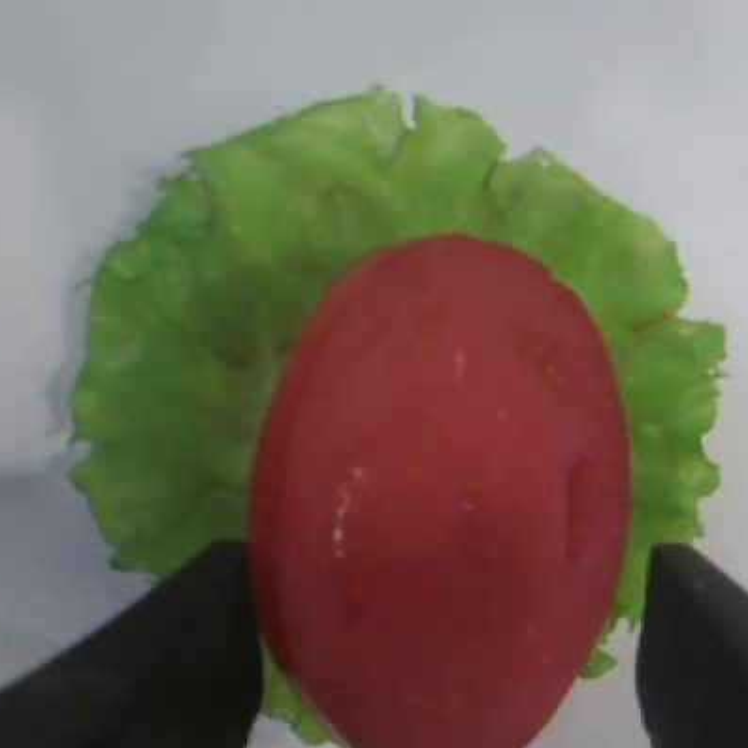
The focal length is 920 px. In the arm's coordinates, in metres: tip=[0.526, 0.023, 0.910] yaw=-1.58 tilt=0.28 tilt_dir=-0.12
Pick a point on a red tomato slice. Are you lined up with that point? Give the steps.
Red tomato slice: at (443, 509)
Going straight down, the gripper lands at: (454, 612)
Gap right in the image ≈ -0.001 m
Gap up in the image ≈ 0.015 m
Image right, in the arm's axes = (cos(yaw), sin(yaw)) = (cos(-1.58), sin(-1.58)) = (-0.009, -1.000)
Image up, in the arm's axes = (-sin(yaw), cos(yaw)) = (1.000, -0.009)
Move = gap right × image right + gap up × image up = -0.001 × (-0.009, -1.000) + 0.015 × (1.000, -0.009) = (0.015, 0.001) m
Target = tip + move = (0.526, 0.023) + (0.015, 0.001) = (0.541, 0.024) m
Length of the move = √(0.015² + 0.001²) = 0.015 m
Lined up (within 0.02 m)? 0.015 < 0.02, so yes
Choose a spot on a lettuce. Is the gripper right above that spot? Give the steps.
Lettuce: at (227, 319)
Going straight down, the gripper lands at: (454, 612)
Gap right in the image ≈ -0.039 m
Gap up in the image ≈ 0.040 m
Image right, in the arm's axes = (cos(yaw), sin(yaw)) = (cos(-1.58), sin(-1.58)) = (-0.009, -1.000)
Image up, in the arm's axes = (-sin(yaw), cos(yaw)) = (1.000, -0.009)
Move = gap right × image right + gap up × image up = -0.039 × (-0.009, -1.000) + 0.040 × (1.000, -0.009) = (0.040, 0.039) m
Target = tip + move = (0.526, 0.023) + (0.040, 0.039) = (0.566, 0.062) m
Length of the move = √(0.040² + 0.039²) = 0.056 m
Lined up (within 0.02 m)? 0.056 ≥ 0.02, so no
